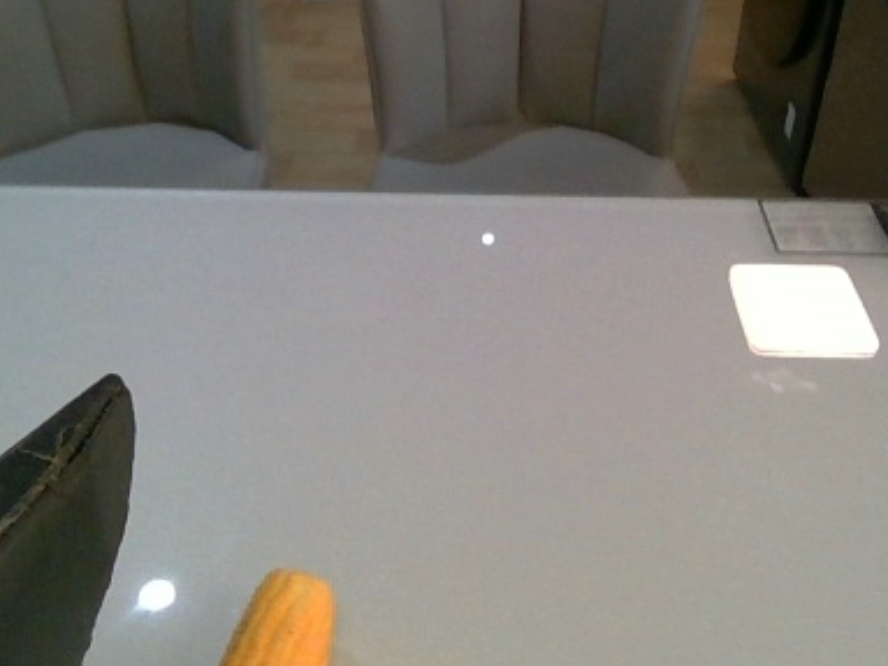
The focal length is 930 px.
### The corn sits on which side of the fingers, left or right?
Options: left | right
left

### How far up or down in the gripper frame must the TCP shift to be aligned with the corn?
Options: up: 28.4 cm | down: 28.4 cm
down: 28.4 cm

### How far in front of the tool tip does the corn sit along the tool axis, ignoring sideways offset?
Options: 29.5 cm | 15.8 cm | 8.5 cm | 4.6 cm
15.8 cm

